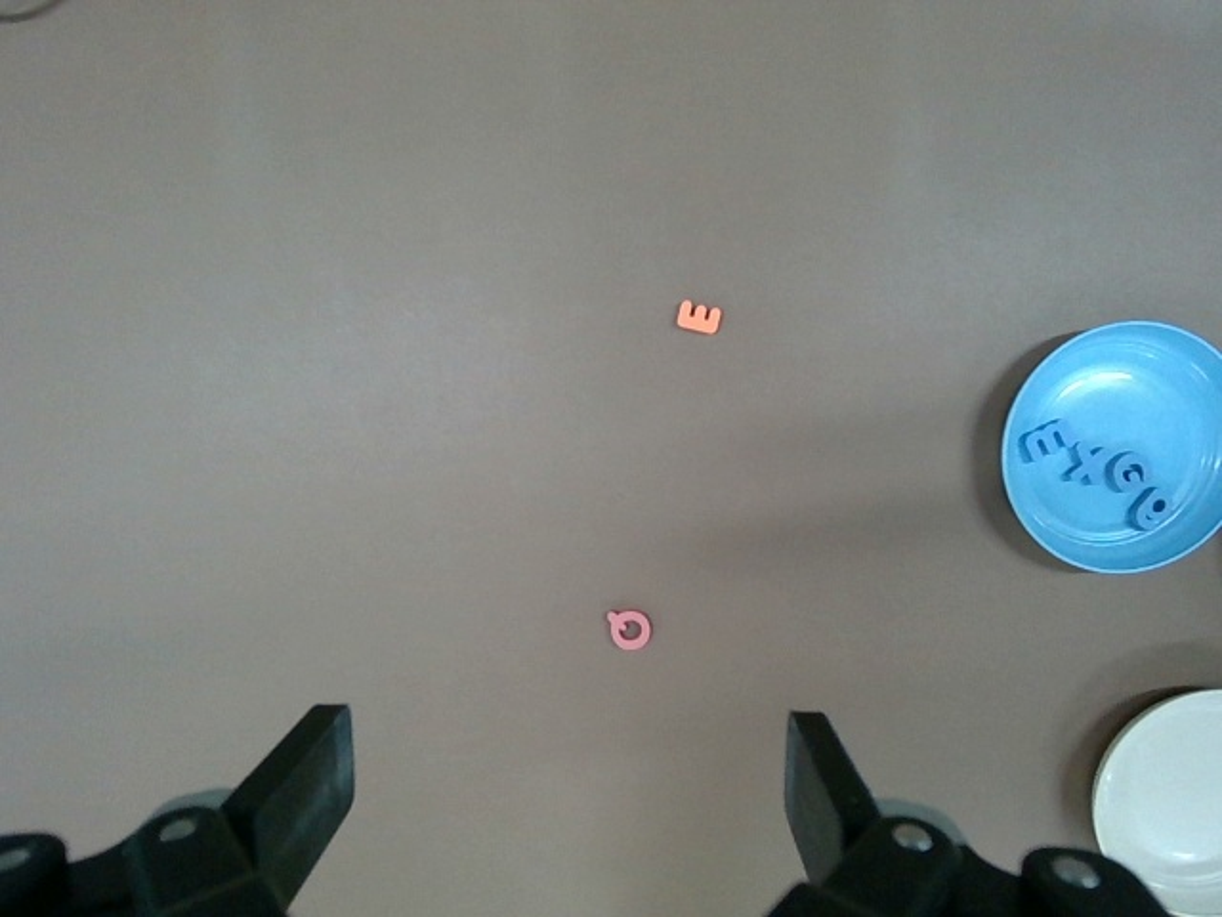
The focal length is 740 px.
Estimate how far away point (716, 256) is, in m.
0.58
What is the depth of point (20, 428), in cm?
59.8
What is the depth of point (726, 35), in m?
0.57
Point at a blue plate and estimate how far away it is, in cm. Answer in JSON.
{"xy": [1114, 425], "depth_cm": 59.2}
